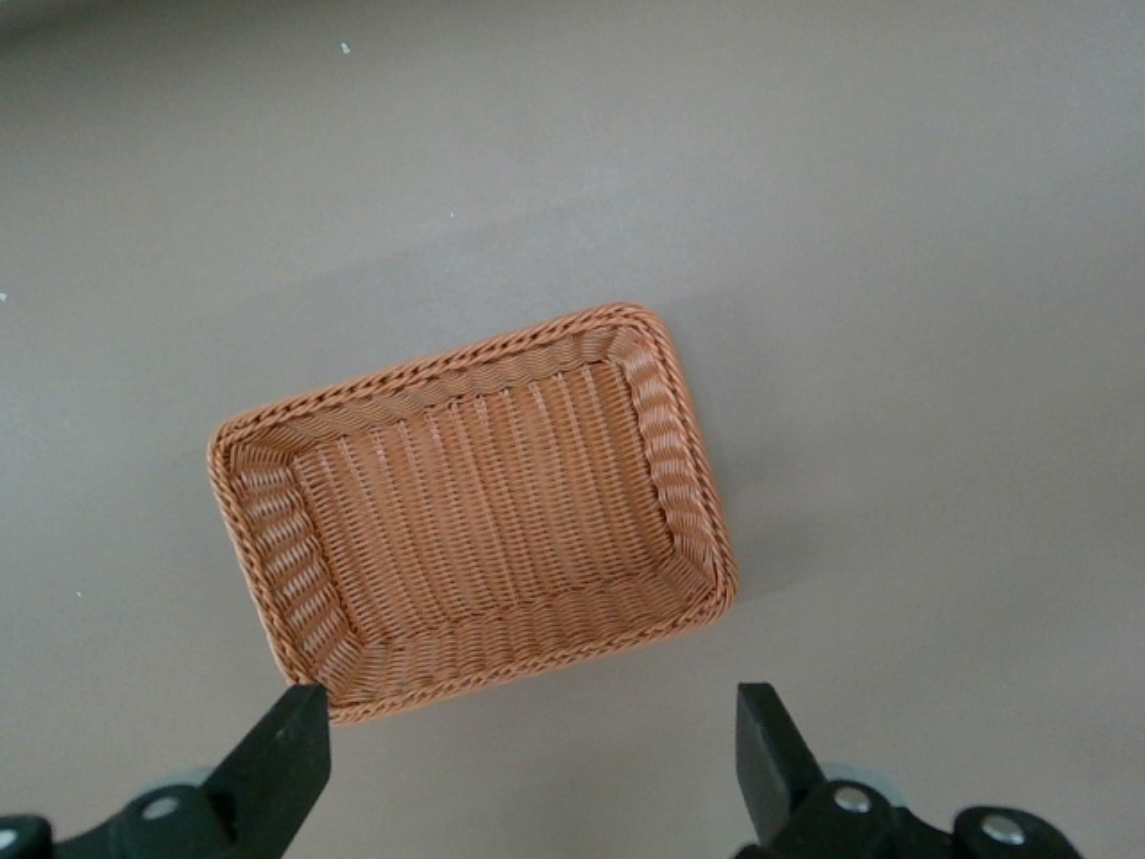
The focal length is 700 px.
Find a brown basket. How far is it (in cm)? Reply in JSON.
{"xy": [430, 367], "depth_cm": 48.6}
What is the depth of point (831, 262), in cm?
53.9
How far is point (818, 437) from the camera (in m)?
0.555
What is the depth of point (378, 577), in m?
0.563
